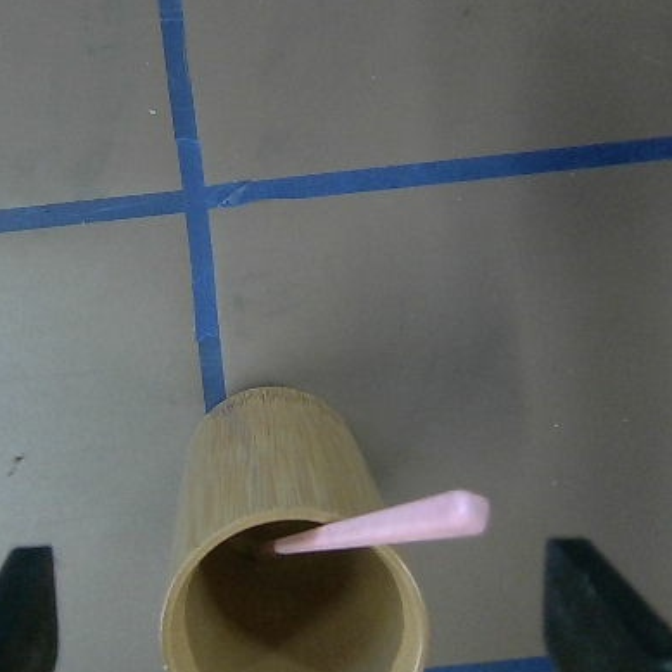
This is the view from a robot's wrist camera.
Question: What forward advance puts the fingertips level with the cylinder?
A) 69 mm B) 108 mm C) 170 mm
Answer: B

